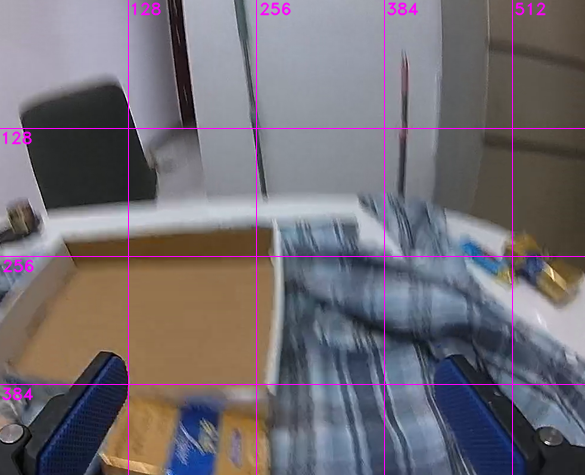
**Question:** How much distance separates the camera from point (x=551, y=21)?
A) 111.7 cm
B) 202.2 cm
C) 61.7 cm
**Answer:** C

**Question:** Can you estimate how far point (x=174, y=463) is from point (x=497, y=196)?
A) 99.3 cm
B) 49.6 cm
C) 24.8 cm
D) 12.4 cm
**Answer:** A

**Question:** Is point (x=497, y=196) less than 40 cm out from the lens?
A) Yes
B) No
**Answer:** B

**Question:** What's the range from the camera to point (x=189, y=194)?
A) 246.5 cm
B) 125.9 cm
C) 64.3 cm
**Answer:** A

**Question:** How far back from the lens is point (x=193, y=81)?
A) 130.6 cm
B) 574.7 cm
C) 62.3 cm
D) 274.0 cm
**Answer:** A

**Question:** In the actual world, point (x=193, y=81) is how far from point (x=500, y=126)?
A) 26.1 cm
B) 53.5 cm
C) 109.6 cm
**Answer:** C

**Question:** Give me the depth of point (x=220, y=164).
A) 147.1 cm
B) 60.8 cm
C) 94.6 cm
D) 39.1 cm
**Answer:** A

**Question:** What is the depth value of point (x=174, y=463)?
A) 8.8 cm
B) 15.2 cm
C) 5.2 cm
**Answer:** B

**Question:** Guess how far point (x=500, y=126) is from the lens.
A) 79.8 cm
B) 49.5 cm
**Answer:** A

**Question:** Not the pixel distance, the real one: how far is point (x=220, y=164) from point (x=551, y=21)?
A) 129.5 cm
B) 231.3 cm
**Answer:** A

